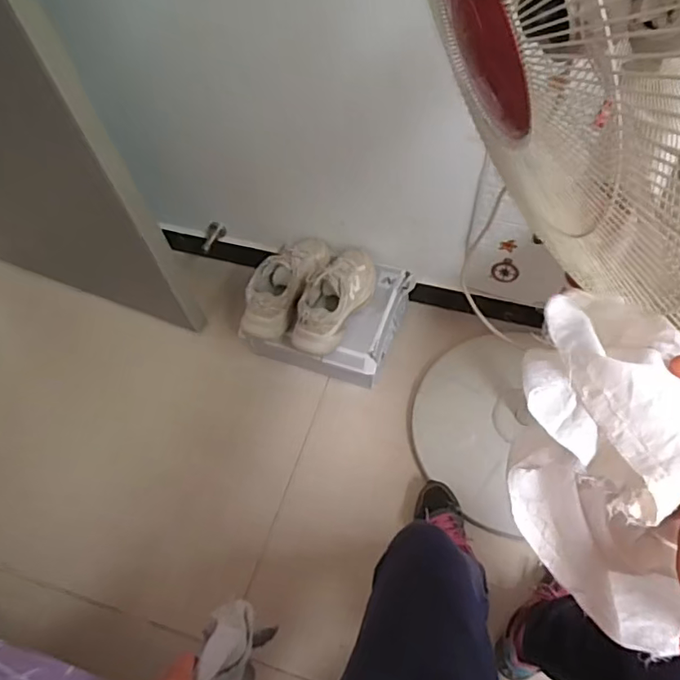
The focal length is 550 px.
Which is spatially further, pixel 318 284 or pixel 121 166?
pixel 318 284

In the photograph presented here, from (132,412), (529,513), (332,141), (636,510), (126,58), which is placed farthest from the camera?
(332,141)

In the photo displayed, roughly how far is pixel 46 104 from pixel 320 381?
0.734 m

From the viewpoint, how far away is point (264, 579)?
100.2 cm

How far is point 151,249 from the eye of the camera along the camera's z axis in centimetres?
104.5

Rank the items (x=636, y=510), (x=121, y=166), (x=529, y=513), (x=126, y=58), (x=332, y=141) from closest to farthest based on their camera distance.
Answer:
(x=636, y=510) → (x=529, y=513) → (x=121, y=166) → (x=126, y=58) → (x=332, y=141)

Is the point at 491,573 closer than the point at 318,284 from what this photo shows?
Yes

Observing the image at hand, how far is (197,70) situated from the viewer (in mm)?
1177

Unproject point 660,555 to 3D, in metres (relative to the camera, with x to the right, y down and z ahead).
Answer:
(0.181, 0.121, 0.300)

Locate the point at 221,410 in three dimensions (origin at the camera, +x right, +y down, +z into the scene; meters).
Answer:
(-0.269, 0.161, 1.273)

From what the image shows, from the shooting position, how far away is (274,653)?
948 millimetres

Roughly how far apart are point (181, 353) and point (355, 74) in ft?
2.664

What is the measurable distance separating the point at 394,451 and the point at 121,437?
1.936 ft

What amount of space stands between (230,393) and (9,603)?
0.602 m

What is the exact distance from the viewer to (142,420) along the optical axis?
3.918 feet

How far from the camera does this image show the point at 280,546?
40.63 inches

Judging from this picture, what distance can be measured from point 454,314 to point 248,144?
638 mm

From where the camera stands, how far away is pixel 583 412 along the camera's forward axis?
0.908 feet

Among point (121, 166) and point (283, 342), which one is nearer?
point (121, 166)

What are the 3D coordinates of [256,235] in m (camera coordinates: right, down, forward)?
(-0.211, -0.267, 1.411)

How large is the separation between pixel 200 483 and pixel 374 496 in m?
0.451

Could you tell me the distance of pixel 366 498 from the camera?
43.13 inches

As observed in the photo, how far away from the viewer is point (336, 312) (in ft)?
3.432
